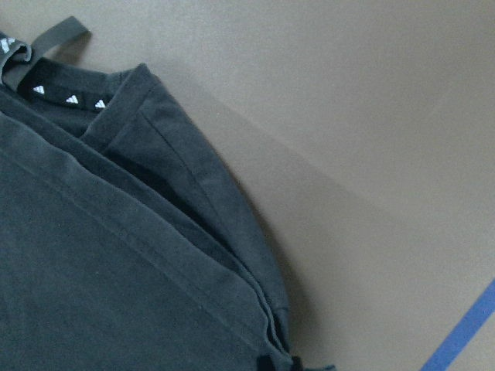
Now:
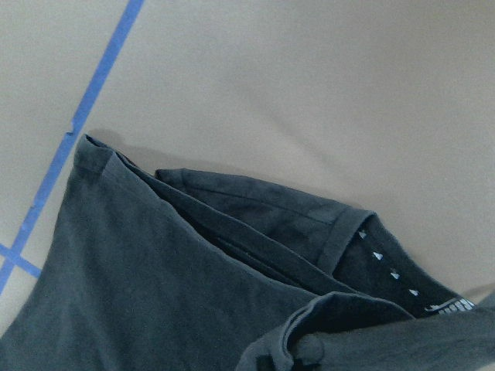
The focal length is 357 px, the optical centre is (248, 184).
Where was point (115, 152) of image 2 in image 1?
out of view
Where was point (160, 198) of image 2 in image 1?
out of view
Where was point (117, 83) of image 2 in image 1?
out of view
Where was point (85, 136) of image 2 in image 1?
out of view
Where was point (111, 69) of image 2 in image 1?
out of view
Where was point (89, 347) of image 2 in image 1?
out of view
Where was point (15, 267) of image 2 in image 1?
out of view
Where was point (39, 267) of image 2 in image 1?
out of view
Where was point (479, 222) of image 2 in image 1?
[345, 165]
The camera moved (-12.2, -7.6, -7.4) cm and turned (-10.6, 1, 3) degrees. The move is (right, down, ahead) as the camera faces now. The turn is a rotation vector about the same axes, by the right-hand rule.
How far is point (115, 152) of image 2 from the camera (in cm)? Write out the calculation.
Same point in image 1: out of view, so can't triangulate
Depth: about 27.6 cm
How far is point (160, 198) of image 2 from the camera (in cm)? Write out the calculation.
Same point in image 1: out of view, so can't triangulate
Depth: about 27.6 cm
